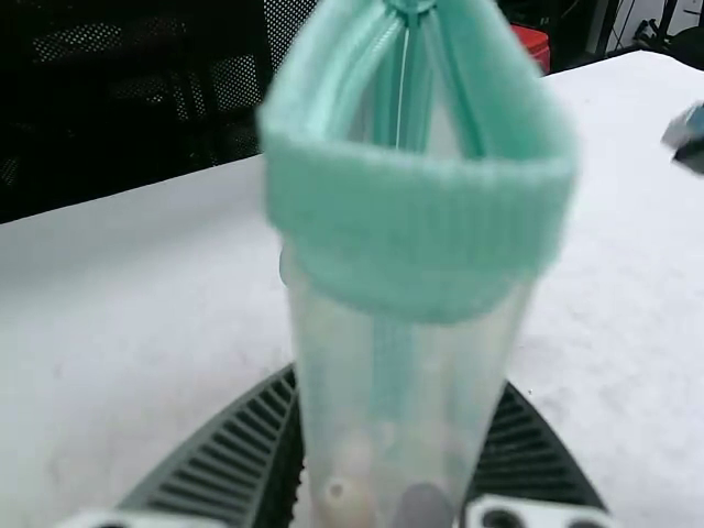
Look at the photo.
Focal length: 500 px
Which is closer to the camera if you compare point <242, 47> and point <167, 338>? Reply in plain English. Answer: Between point <242, 47> and point <167, 338>, the one that comes first in depth is point <167, 338>.
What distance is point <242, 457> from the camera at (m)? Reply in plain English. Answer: In this image, the depth of point <242, 457> is roughly 0.092 meters.
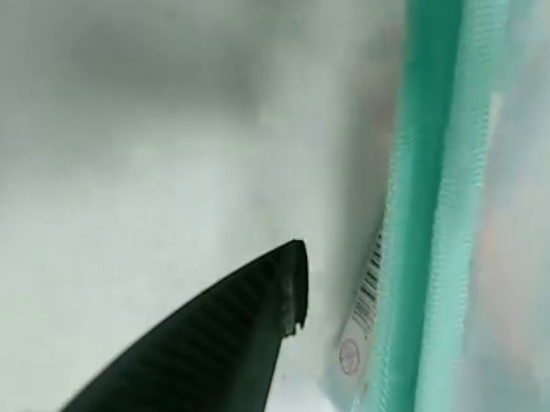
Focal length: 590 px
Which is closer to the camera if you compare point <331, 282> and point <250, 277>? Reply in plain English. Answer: Between point <331, 282> and point <250, 277>, the one that comes first in depth is point <250, 277>.
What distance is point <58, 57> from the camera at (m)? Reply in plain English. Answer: In this image, the depth of point <58, 57> is roughly 0.136 meters.
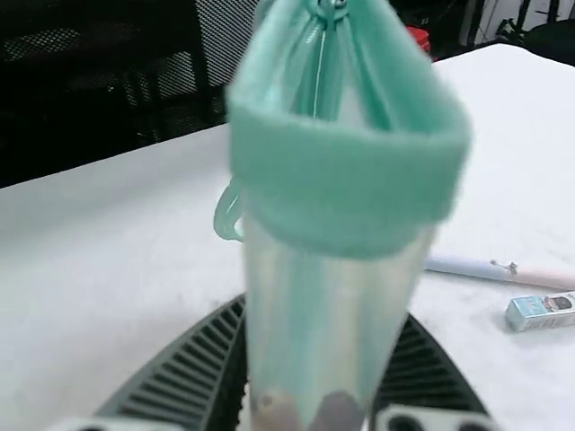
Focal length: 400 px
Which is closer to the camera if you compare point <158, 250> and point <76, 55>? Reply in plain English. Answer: Between point <158, 250> and point <76, 55>, the one that comes first in depth is point <158, 250>.
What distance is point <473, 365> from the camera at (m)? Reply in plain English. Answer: In this image, the depth of point <473, 365> is roughly 0.244 meters.
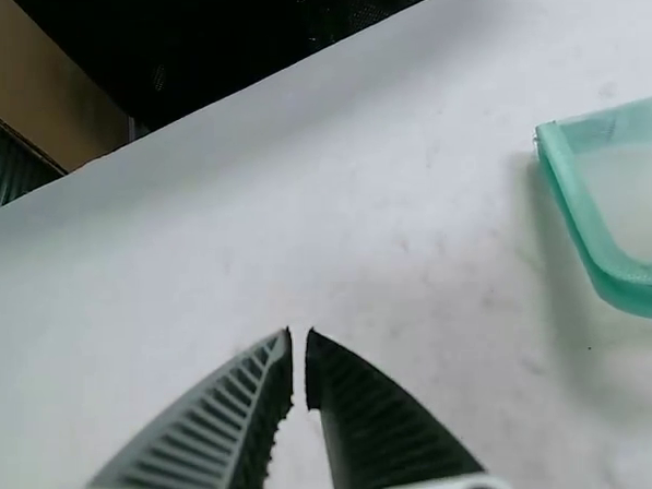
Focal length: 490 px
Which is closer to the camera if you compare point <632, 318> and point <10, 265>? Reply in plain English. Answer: Between point <632, 318> and point <10, 265>, the one that comes first in depth is point <632, 318>.
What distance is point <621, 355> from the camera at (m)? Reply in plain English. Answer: In this image, the depth of point <621, 355> is roughly 0.198 meters.
